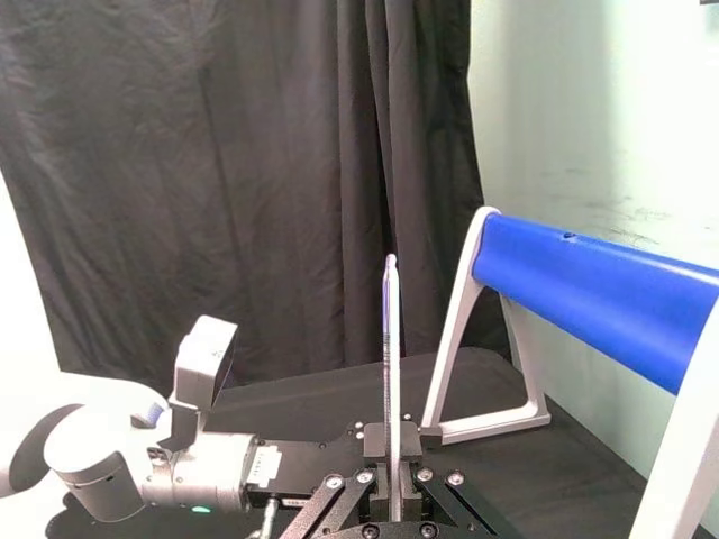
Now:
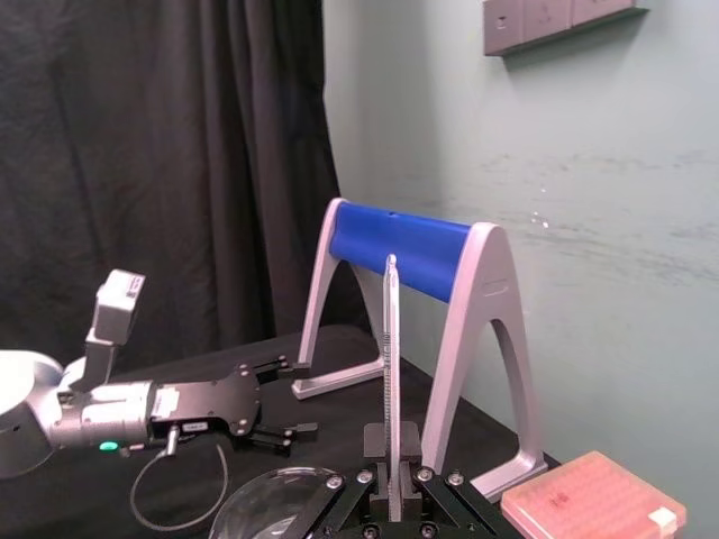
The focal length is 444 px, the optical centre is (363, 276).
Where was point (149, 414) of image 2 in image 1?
[245, 481]
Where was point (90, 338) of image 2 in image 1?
[173, 400]
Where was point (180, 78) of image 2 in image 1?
[315, 72]
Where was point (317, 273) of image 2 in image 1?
[455, 300]
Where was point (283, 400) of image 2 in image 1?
hidden
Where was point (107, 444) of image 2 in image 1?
[199, 508]
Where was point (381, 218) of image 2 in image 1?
[551, 240]
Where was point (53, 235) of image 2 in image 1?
[198, 232]
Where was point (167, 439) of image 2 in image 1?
[264, 515]
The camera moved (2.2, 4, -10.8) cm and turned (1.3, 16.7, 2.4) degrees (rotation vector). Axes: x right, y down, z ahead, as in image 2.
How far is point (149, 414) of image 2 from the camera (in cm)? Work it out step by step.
In image 1: (245, 481)
Lens distortion: small
Corrected for the turn = (245, 481) rotated by (-1.3, -16.7, -2.4) degrees = (98, 530)
Shift in y = 530 - 414 = 116 px
Pixels from centre = 530 - 276 = 254 px
Depth = (focal length · move down - pixels from centre · move ahead) / shift = (444 · 4 - 254 · (-10.8)) / 116 = (1776 - (-2743.2)) / 116 = 4519.2 / 116 = 39.0 cm
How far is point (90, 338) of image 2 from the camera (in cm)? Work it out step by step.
In image 1: (173, 400)
Lens distortion: small
Corrected for the turn = (173, 400) rotated by (-1.3, -16.7, -2.4) degrees = (-3, 449)
Shift in y = 449 - 338 = 111 px
Pixels from centre = 449 - 276 = 173 px
Depth = (focal length · move down - pixels from centre · move ahead) / shift = (444 · 4 - 173 · (-10.8)) / 111 = (1776 - (-1868.4)) / 111 = 3644.4 / 111 = 32.8 cm
